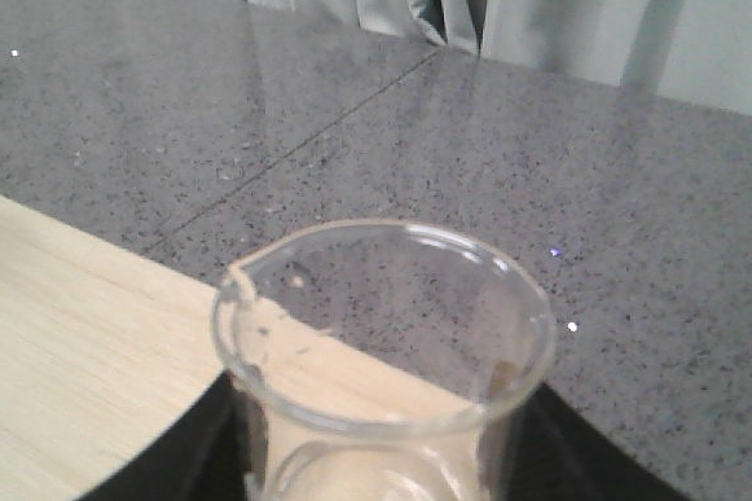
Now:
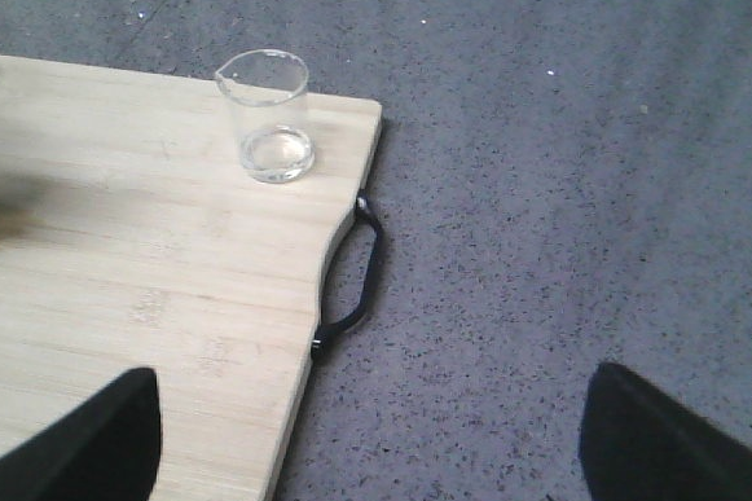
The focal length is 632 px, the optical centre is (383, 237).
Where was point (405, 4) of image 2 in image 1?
[682, 233]
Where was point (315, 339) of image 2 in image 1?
out of view
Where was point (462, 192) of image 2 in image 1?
out of view
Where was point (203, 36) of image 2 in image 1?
[326, 222]
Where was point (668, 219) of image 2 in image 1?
out of view
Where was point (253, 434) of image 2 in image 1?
out of view
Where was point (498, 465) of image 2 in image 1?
out of view
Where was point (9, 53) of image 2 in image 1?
[29, 190]
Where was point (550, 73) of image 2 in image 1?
out of view
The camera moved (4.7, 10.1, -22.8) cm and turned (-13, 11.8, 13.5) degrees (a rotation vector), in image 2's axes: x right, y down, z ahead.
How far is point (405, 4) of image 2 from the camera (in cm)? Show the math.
Match in image 1: (682, 233)
Lens distortion: small
Corrected for the turn = (682, 233) rotated by (13, -11.8, -13.5) degrees = (518, 40)
Disparity in x = 518 - 405 = 113 px
Pixels from centre = 518 - 383 = 135 px
Depth = (focal length · move right - pixels from centre · move ahead) / disparity = (632 · 4.7 - 135 · (-22.8)) / 113 = (2970.4 - (-3078)) / 113 = 6048.4 / 113 = 53.5 cm
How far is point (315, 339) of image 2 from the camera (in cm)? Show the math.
Match in image 1: out of view, so can't triangulate
Depth ≈ 30.3 cm
